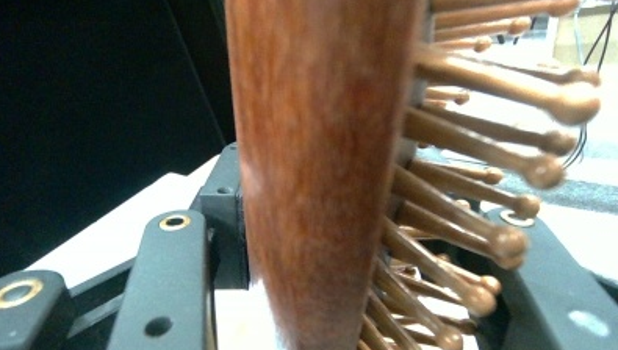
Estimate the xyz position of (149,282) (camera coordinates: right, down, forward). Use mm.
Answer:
(-29, 19, 60)

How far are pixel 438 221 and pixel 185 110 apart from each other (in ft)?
4.244

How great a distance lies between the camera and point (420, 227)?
64mm

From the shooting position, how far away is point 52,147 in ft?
3.100

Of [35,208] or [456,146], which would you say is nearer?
[456,146]

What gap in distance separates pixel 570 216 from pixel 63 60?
114.8 centimetres

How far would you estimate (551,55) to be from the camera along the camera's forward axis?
3.743 feet

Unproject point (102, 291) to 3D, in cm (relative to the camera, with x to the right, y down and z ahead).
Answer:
(-4.3, 2.4, 6.9)

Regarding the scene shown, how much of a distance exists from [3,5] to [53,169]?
1.399 ft

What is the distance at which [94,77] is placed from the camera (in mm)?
982

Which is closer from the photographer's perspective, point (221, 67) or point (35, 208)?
point (35, 208)

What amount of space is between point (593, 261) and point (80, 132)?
117.3 cm

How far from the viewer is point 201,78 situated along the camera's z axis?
1.256m

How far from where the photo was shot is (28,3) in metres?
0.821

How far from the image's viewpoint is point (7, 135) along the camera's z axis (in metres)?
0.859

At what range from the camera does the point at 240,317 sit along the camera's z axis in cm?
27.3

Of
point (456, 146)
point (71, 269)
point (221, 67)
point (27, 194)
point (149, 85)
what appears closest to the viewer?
point (456, 146)

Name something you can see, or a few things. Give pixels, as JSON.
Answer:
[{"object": "hairbrush", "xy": [323, 157]}]
